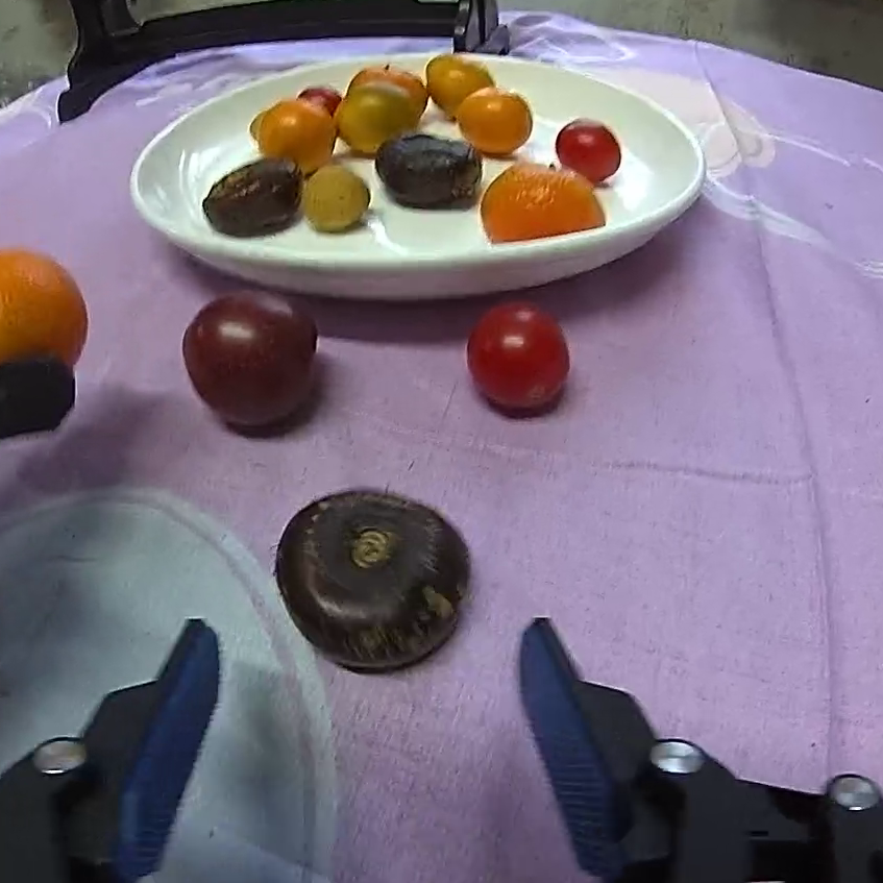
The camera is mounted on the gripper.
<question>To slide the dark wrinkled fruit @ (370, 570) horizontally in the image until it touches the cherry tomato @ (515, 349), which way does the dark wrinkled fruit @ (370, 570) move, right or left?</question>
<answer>right</answer>
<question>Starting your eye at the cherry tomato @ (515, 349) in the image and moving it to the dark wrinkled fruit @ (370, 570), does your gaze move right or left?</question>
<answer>left</answer>
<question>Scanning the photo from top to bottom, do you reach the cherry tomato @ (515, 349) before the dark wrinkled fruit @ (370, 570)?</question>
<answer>yes</answer>
